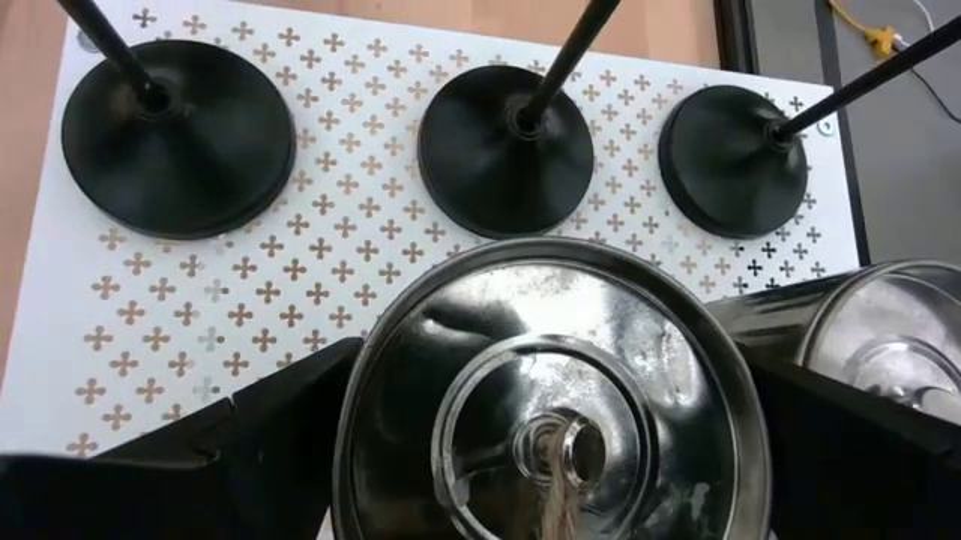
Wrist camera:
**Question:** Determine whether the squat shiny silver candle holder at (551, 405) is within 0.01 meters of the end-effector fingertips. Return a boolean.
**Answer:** False

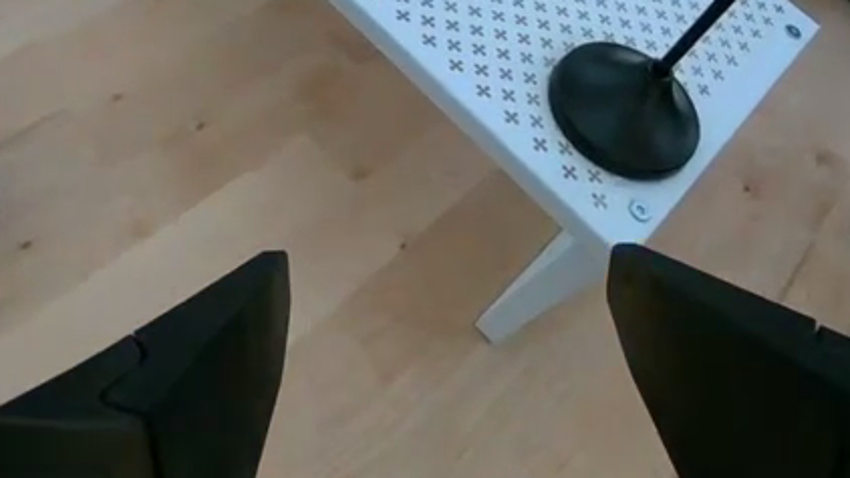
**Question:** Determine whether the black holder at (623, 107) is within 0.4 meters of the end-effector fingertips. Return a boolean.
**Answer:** True

